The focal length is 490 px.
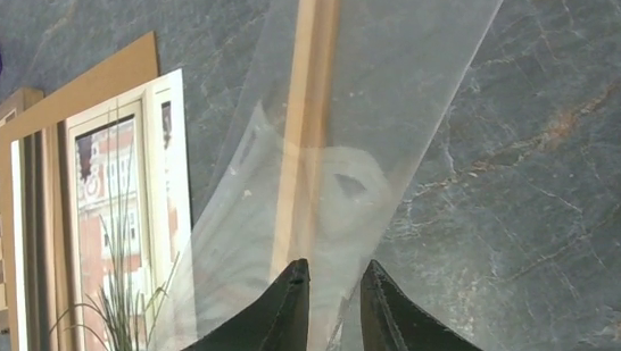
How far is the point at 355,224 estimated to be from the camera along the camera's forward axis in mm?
323

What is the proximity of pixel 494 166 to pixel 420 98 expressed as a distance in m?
0.064

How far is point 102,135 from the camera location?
20.38 inches

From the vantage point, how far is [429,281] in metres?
0.286

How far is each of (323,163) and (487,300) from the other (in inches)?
5.66

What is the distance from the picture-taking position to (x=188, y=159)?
44.4 centimetres

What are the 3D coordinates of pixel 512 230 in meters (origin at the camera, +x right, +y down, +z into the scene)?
(0.109, 0.030, 0.258)

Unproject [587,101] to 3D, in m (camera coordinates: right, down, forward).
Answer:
(0.139, -0.037, 0.241)

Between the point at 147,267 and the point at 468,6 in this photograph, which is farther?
the point at 147,267

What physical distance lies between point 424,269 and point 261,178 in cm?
15.3

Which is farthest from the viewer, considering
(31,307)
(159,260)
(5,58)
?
(5,58)

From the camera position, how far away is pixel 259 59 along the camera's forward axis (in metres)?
0.396

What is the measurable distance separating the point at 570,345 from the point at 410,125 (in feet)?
0.502

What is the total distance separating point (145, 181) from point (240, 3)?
0.184 metres

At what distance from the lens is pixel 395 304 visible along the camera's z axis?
0.331 ft

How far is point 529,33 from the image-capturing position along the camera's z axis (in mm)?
264

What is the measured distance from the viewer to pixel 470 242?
0.273 metres

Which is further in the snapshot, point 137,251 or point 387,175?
point 137,251

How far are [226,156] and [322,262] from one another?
13.1 centimetres

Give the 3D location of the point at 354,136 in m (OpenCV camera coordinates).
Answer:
(0.030, -0.025, 0.331)

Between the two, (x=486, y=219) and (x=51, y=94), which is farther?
(x=51, y=94)

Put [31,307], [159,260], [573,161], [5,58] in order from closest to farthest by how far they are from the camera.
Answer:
[573,161] < [159,260] < [31,307] < [5,58]

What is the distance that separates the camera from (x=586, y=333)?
0.753 ft
